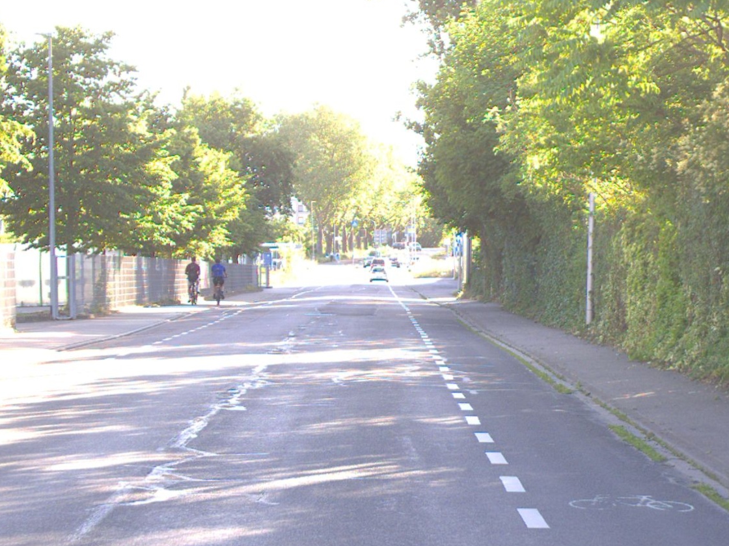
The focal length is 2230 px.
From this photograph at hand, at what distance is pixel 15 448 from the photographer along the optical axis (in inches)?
678

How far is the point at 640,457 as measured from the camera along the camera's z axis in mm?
16456

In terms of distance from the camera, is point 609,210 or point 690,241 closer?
point 690,241

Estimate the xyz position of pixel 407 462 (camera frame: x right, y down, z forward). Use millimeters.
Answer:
(305, 1342, 15864)

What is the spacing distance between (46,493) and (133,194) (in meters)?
49.7

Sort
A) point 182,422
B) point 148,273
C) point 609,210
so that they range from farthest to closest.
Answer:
point 148,273 > point 609,210 > point 182,422

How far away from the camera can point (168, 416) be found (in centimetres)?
2016

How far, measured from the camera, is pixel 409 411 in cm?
2077

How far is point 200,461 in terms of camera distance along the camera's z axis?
15970 mm

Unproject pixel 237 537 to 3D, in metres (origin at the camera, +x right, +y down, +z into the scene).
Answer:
(-0.66, 1.38, 11.72)

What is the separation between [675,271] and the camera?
33.2 m

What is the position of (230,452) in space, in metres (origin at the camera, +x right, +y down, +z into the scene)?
(-1.00, 1.33, 16.62)

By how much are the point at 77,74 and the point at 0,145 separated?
24483mm

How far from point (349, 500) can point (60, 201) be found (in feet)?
165

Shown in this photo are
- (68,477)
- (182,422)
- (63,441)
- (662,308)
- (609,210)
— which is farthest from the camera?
(609,210)

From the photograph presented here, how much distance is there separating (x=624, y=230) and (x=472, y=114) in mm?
14588

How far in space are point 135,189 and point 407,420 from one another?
1796 inches

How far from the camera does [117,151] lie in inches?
2458

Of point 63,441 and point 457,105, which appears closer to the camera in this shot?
point 63,441

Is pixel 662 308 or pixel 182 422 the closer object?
pixel 182 422

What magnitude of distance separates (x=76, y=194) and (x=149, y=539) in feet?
163

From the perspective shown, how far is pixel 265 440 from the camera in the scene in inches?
704

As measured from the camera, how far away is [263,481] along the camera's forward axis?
1447cm
